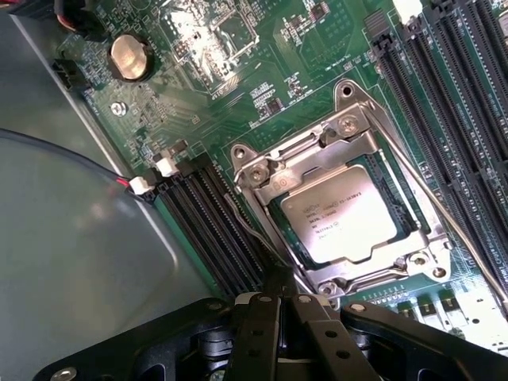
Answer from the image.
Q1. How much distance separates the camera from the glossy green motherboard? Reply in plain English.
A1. Maybe 0.141 meters.

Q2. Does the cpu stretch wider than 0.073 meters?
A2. No

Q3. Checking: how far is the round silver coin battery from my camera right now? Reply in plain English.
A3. It's about 0.149 meters away.

